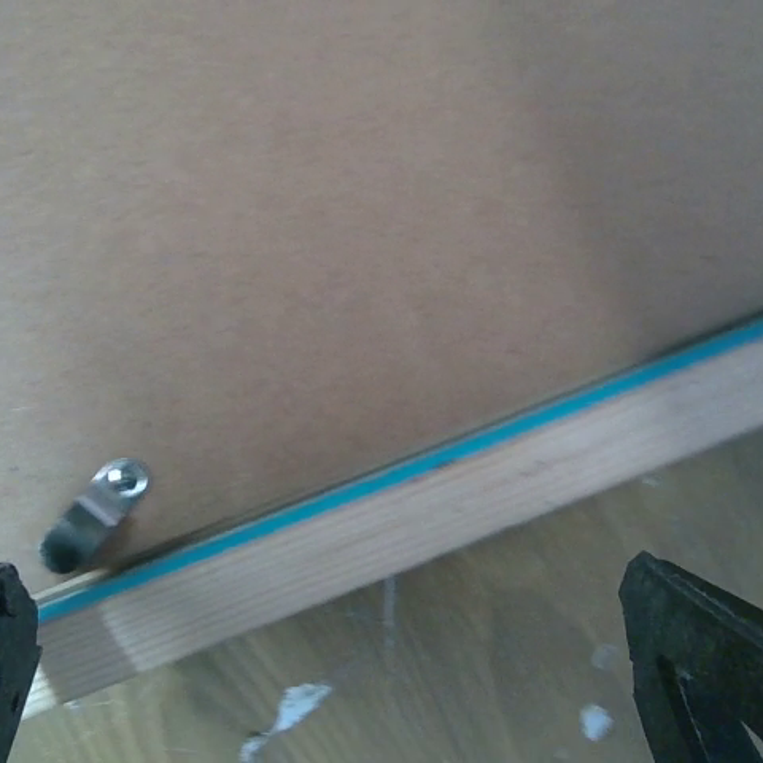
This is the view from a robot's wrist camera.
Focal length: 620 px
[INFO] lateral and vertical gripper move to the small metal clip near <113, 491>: left by 41 millimetres, up by 1 millimetre
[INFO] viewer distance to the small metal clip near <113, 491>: 118 millimetres
